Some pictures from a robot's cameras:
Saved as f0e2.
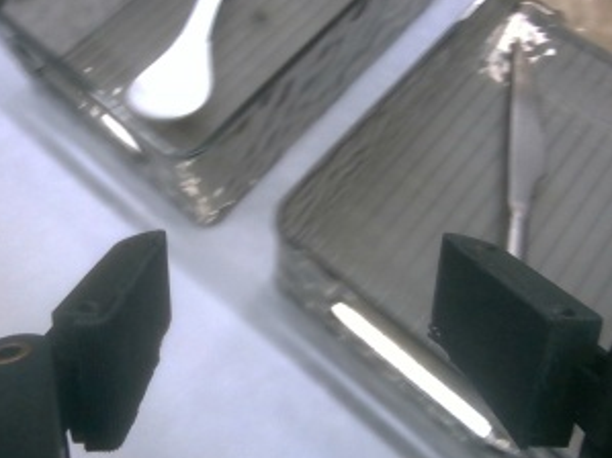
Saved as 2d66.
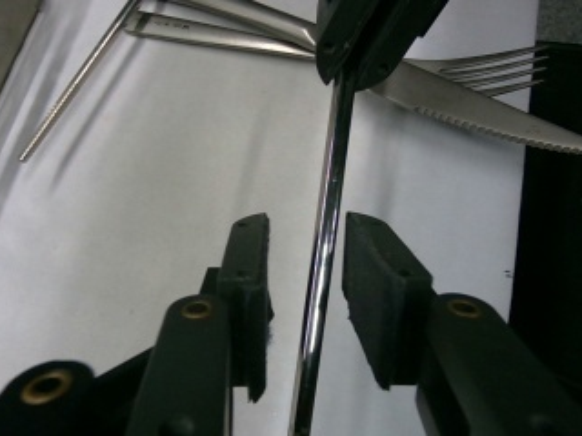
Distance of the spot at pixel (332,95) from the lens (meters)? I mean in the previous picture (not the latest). 0.251
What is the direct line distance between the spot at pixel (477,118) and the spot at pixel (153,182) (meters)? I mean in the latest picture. 0.136
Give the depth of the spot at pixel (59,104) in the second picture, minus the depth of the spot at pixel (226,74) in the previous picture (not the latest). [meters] -0.081
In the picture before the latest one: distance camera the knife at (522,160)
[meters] 0.256
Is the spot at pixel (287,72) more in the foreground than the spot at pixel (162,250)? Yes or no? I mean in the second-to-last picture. no
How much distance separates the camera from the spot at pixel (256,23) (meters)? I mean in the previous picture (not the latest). 0.280
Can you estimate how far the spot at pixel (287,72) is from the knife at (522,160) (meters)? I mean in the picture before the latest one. 0.150
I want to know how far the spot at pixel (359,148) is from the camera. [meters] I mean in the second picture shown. 0.173
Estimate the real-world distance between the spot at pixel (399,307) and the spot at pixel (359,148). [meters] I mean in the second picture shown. 0.112
